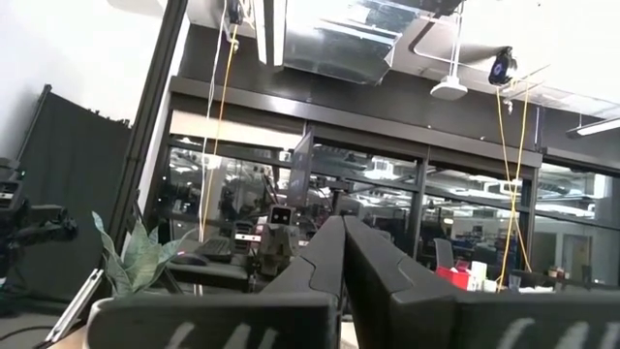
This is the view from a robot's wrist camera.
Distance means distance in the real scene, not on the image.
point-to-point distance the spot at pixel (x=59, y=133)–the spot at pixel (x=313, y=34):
2.51 metres
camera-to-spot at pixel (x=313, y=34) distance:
3.04 metres
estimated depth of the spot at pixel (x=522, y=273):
2.82 metres
